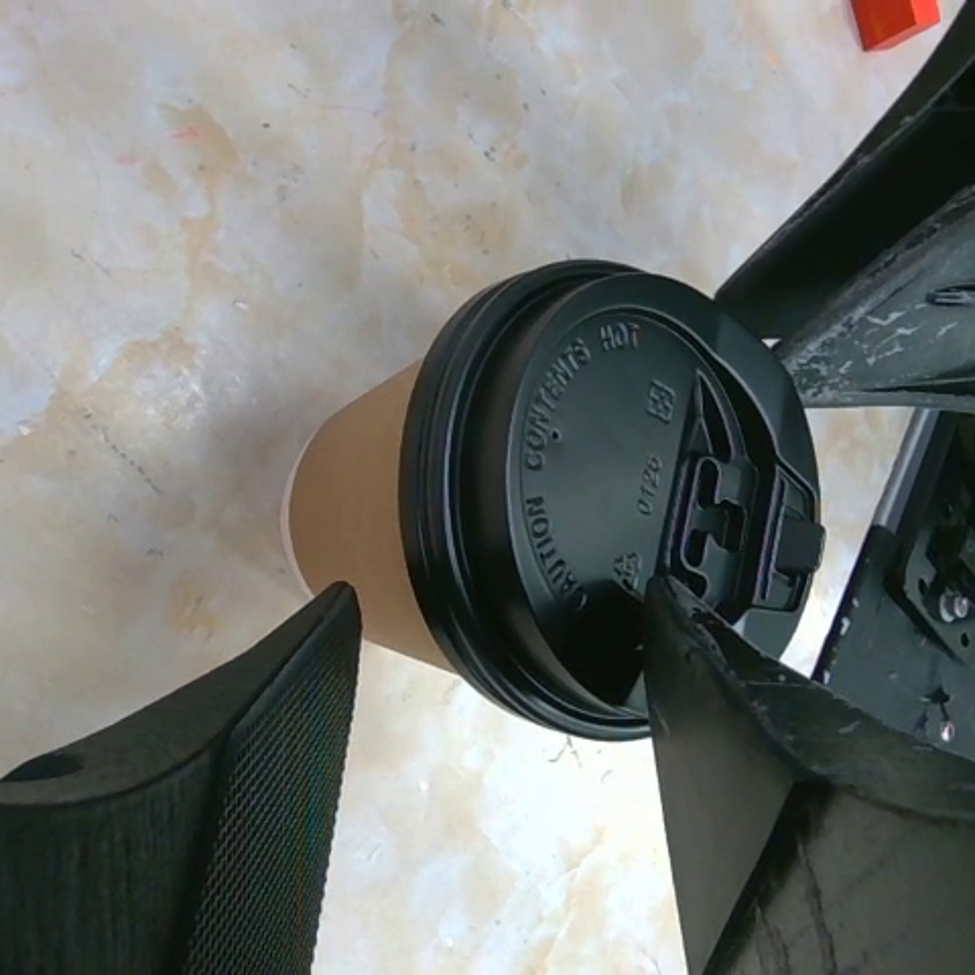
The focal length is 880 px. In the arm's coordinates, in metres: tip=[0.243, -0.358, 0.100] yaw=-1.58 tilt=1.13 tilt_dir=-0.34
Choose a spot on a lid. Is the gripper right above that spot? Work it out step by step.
Lid: at (600, 488)
Where the gripper would land: (499, 601)
Offset right in the image ≈ 0.009 m
Offset up in the image ≈ 0.018 m
Image right, in the arm's axes = (cos(yaw), sin(yaw)) = (cos(-1.58), sin(-1.58)) = (-0.009, -1.000)
Image up, in the arm's axes = (-sin(yaw), cos(yaw)) = (1.000, -0.009)
Move = offset right × image right + offset up × image up = 0.009 × (-0.009, -1.000) + 0.018 × (1.000, -0.009) = (0.018, -0.009) m
New position = tip + move = (0.243, -0.358) + (0.018, -0.009) = (0.261, -0.367) m
Length of the move = √(0.018² + (-0.009)²) = 0.02012 m
Lined up (within 0.02 m)? 0.02012 ≥ 0.02, so no
